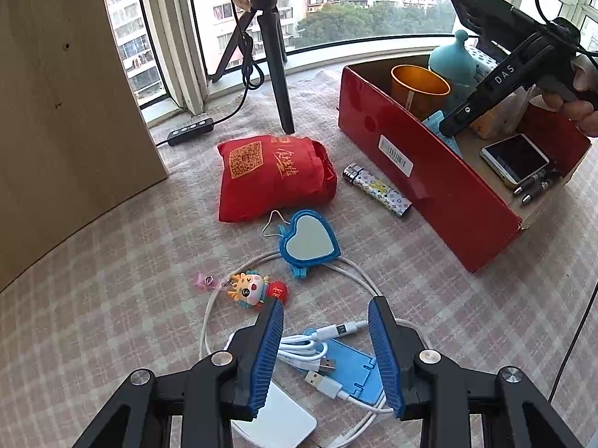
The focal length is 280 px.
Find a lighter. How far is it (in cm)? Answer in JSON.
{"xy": [377, 190], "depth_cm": 29.0}
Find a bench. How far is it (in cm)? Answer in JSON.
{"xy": [102, 309], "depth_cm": 21.5}
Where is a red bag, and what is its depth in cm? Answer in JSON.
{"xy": [271, 176], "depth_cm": 25.5}
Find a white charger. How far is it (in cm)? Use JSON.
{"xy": [280, 423], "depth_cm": 16.3}
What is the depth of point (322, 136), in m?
0.347
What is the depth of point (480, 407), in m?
0.061
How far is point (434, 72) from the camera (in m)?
0.303
